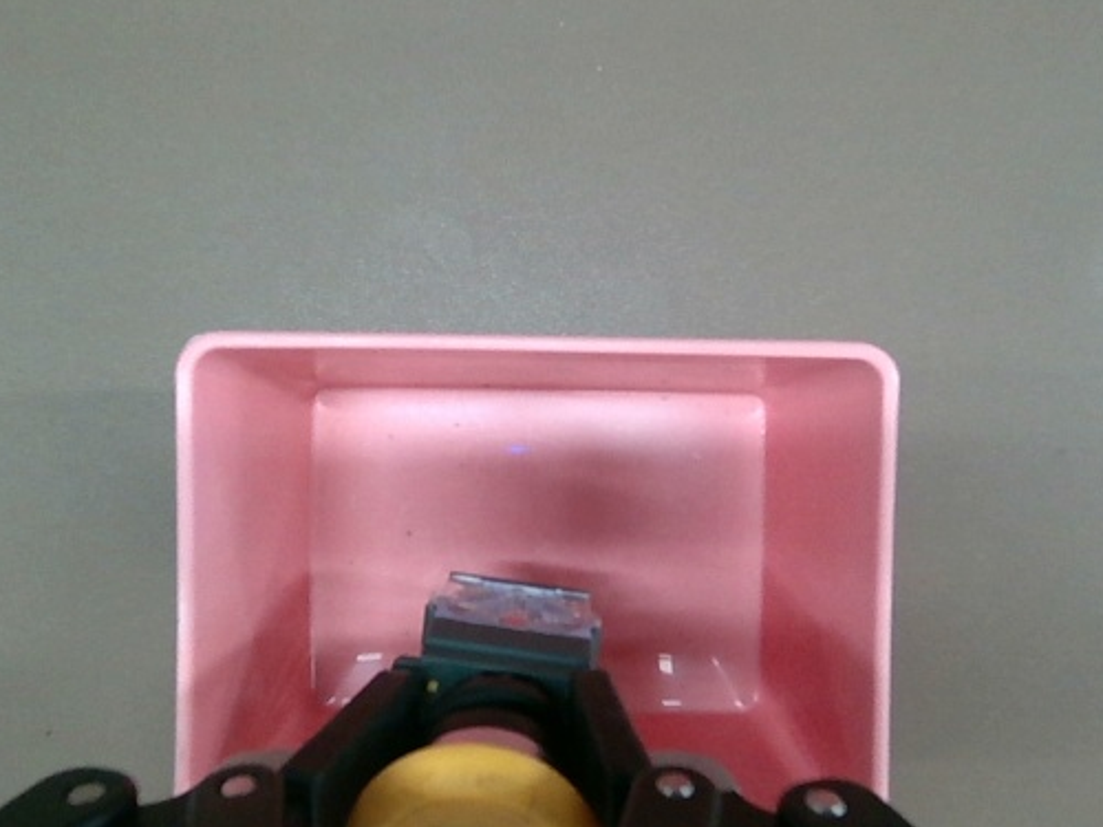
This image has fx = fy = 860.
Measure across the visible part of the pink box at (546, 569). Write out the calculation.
Real span ~ 14.3 cm
Endpoints: (178, 562), (890, 576)
Span in the image = sqrt((890 - 178)**2 + (576 - 562)**2) = 712 px
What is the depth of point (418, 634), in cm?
23.8
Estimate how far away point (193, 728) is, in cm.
17.0
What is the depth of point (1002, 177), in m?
0.243
